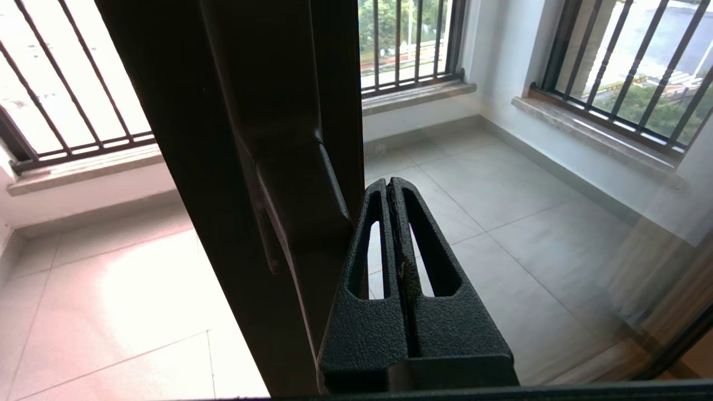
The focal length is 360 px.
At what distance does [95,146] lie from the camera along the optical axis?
1.482 metres

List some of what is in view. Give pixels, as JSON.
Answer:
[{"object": "black bar handle", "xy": [290, 184]}]

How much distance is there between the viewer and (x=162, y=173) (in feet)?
5.020

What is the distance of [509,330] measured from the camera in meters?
1.103
